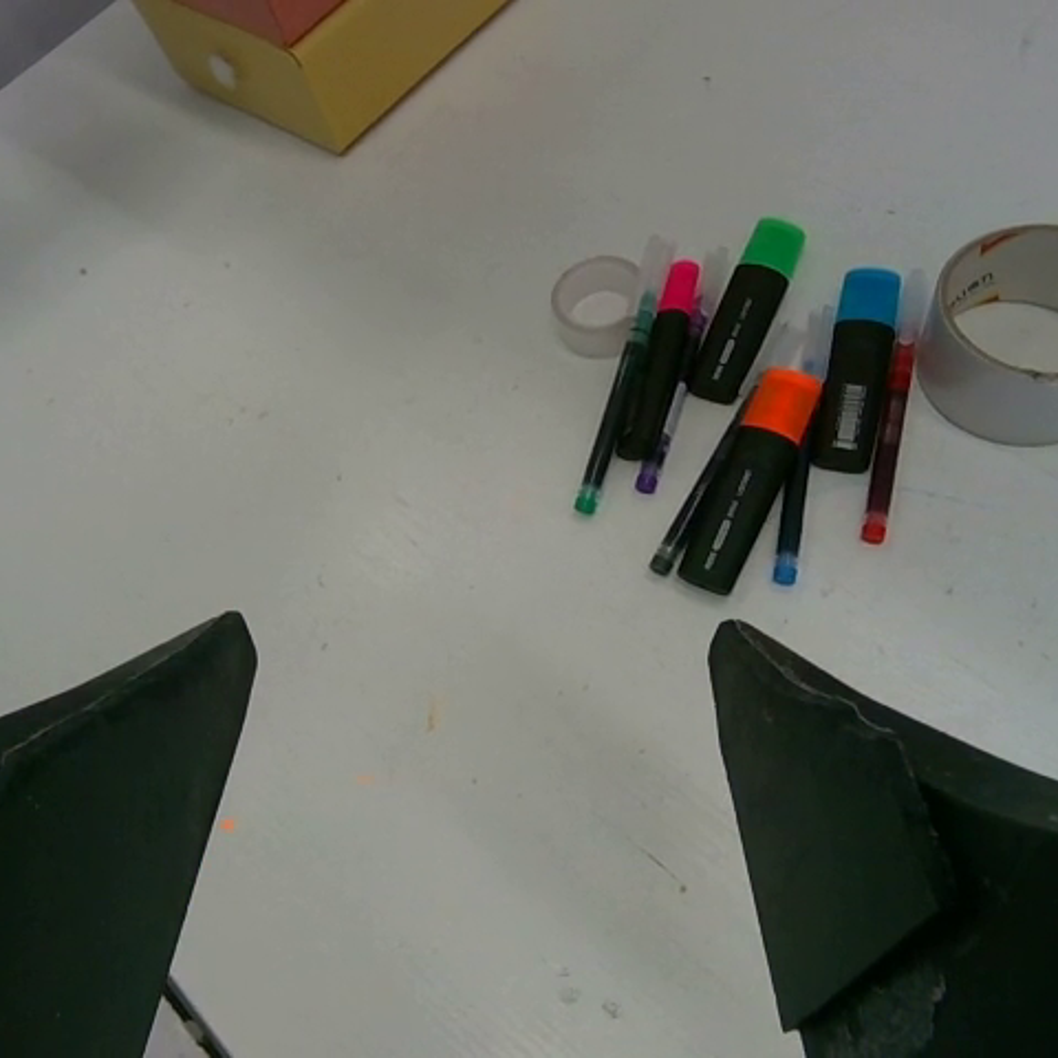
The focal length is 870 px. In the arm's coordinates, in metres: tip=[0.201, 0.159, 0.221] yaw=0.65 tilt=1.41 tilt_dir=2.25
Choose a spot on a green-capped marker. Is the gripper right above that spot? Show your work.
Green-capped marker: pixel (759, 285)
Where the gripper would land: (613, 854)
Offset right in the image ≈ 0.086 m
Offset up in the image ≈ 0.255 m
Image right, in the arm's axes = (cos(yaw), sin(yaw)) = (cos(0.65), sin(0.65)) = (0.796, 0.605)
Image up, in the arm's axes = (-sin(yaw), cos(yaw)) = (-0.605, 0.796)
Move = offset right × image right + offset up × image up = 0.086 × (0.796, 0.605) + 0.255 × (-0.605, 0.796) = (-0.086, 0.255) m
New position = tip + move = (0.201, 0.159) + (-0.086, 0.255) = (0.115, 0.414) m
Distance to move = √((-0.086)² + 0.255²) = 0.269 m
Lined up (within 0.02 m)? 0.269 ≥ 0.02, so no
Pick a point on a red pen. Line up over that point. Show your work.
Red pen: pixel (909, 320)
Where the gripper would land: (613, 854)
Offset right in the image ≈ 0.150 m
Offset up in the image ≈ 0.227 m
Image right, in the arm's axes = (cos(yaw), sin(yaw)) = (cos(0.65), sin(0.65)) = (0.796, 0.605)
Image up, in the arm's axes = (-sin(yaw), cos(yaw)) = (-0.605, 0.796)
Move = offset right × image right + offset up × image up = 0.150 × (0.796, 0.605) + 0.227 × (-0.605, 0.796) = (-0.018, 0.271) m
New position = tip + move = (0.201, 0.159) + (-0.018, 0.271) = (0.183, 0.430) m
Distance to move = √((-0.018)² + 0.271²) = 0.272 m
Lined up already (within 0.02 m)? 0.272 ≥ 0.02, so no
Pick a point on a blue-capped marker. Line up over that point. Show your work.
Blue-capped marker: pixel (860, 353)
Where the gripper would land: (613, 854)
Offset right in the image ≈ 0.124 m
Offset up in the image ≈ 0.207 m
Image right, in the arm's axes = (cos(yaw), sin(yaw)) = (cos(0.65), sin(0.65)) = (0.796, 0.605)
Image up, in the arm's axes = (-sin(yaw), cos(yaw)) = (-0.605, 0.796)
Move = offset right × image right + offset up × image up = 0.124 × (0.796, 0.605) + 0.207 × (-0.605, 0.796) = (-0.027, 0.240) m
New position = tip + move = (0.201, 0.159) + (-0.027, 0.240) = (0.174, 0.399) m
Distance to move = √((-0.027)² + 0.240²) = 0.242 m
Lined up already (within 0.02 m)? 0.242 ≥ 0.02, so no
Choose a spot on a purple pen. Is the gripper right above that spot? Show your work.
Purple pen: pixel (715, 265)
Where the gripper would land: (613, 854)
Offset right in the image ≈ 0.068 m
Offset up in the image ≈ 0.279 m
Image right, in the arm's axes = (cos(yaw), sin(yaw)) = (cos(0.65), sin(0.65)) = (0.796, 0.605)
Image up, in the arm's axes = (-sin(yaw), cos(yaw)) = (-0.605, 0.796)
Move = offset right × image right + offset up × image up = 0.068 × (0.796, 0.605) + 0.279 × (-0.605, 0.796) = (-0.115, 0.263) m
New position = tip + move = (0.201, 0.159) + (-0.115, 0.263) = (0.086, 0.422) m
Distance to move = √((-0.115)² + 0.263²) = 0.287 m
Lined up (within 0.02 m)? 0.287 ≥ 0.02, so no
